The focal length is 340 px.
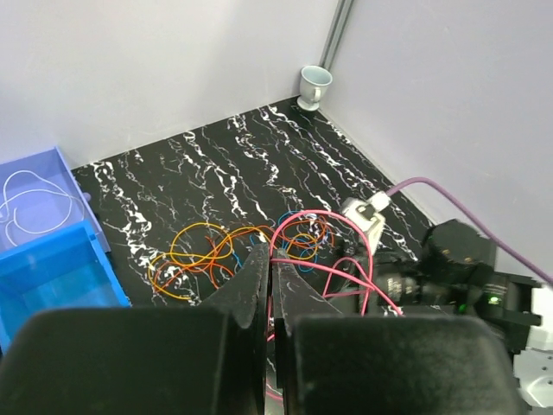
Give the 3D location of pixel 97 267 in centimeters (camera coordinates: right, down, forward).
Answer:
(-32.2, 10.2, 59.7)

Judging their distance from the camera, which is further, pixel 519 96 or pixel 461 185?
pixel 461 185

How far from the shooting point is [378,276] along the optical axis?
0.406m

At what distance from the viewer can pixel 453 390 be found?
29 mm

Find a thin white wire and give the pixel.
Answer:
(26,203)

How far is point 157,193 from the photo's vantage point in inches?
28.29

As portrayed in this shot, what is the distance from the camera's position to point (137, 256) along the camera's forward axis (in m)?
0.632

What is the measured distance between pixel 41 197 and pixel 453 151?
87.4 cm

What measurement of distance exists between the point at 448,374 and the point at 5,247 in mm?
744

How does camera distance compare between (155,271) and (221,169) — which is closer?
(155,271)

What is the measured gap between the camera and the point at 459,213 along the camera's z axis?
799 millimetres

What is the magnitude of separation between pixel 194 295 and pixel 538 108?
70.7 centimetres

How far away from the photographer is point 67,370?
1.19 inches

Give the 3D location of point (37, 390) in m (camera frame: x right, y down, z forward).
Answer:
(-0.021, 0.016, 0.029)

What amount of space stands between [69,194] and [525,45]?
889 millimetres

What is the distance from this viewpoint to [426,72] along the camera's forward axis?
734 millimetres

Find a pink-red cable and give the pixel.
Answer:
(346, 275)

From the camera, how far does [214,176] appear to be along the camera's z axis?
2.529ft

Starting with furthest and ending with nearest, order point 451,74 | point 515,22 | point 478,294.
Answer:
point 451,74
point 515,22
point 478,294
